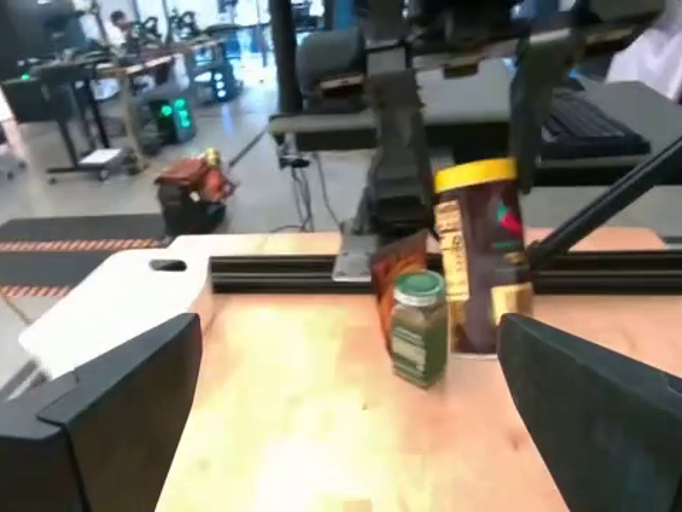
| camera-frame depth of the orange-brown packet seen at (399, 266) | 46.4 centimetres |
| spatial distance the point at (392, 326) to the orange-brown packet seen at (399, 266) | 6.1 centimetres |
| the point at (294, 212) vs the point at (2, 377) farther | the point at (294, 212) |
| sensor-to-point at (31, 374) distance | 171.1 centimetres |
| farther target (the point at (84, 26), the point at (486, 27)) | the point at (84, 26) |
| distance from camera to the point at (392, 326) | 44.2 centimetres |
